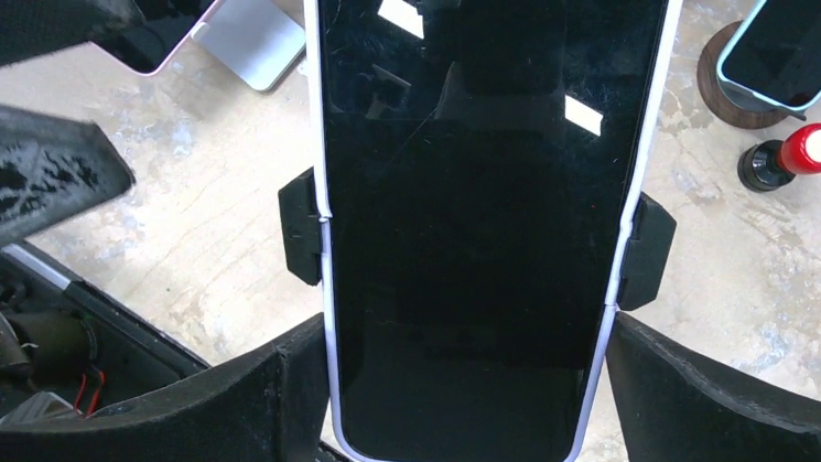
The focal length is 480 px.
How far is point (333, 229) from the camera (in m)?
0.113
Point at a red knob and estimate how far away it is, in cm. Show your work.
Position in the image: (812, 148)
Endpoints: (811, 125), (811, 173)
Size in the image = 173 - 125 = 48 px
Real size: about 3.4 cm
Distance from the camera = focal length * real size / size in the image = 480 * 3.4 / 48 = 34.0 cm
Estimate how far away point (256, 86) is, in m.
0.404
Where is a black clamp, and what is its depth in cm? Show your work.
Position in the image: (300, 215)
Endpoints: (295, 179), (308, 283)
Size in the image = sqrt((308 - 295)^2 + (283 - 179)^2) = 105 px
Real size: about 2.5 cm
Distance from the camera = focal length * real size / size in the image = 480 * 2.5 / 105 = 11.4 cm
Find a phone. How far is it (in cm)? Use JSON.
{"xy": [485, 98], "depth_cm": 10.1}
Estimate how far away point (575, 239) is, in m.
0.113
